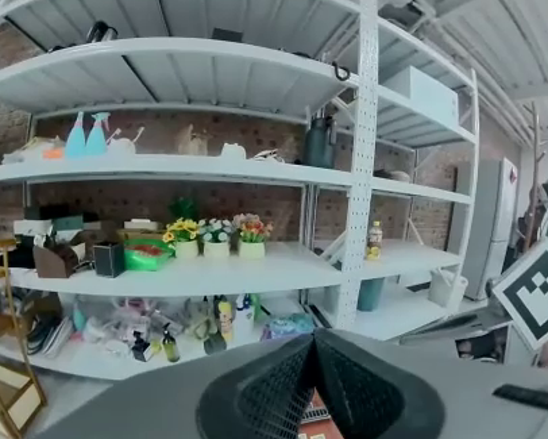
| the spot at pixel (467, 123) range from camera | 1.77 metres |
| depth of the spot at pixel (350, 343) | 0.08 metres |
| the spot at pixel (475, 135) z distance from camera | 0.93 metres |
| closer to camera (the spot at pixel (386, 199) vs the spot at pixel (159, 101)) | the spot at pixel (159, 101) |
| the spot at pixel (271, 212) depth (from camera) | 1.40 metres |
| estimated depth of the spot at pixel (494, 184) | 1.30 metres |
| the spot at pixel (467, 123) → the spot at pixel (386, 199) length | 1.79 metres |
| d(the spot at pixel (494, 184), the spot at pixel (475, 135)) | 0.91 metres |
